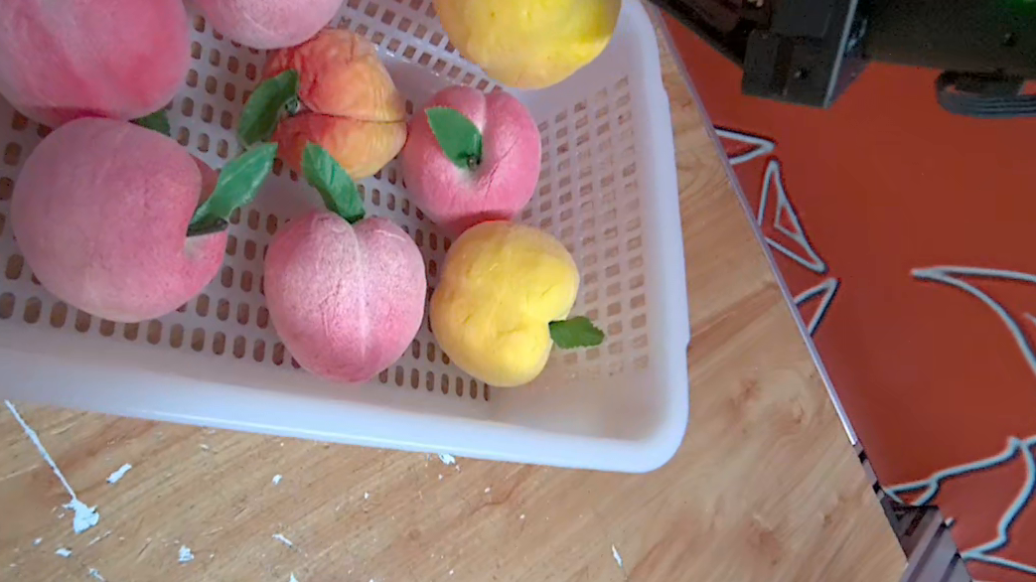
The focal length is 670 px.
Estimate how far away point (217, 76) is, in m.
0.339
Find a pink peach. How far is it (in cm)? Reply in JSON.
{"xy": [341, 271], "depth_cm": 27.7}
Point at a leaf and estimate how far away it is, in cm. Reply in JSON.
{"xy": [241, 177], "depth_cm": 26.7}
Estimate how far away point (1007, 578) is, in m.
0.604
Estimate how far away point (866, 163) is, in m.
0.572
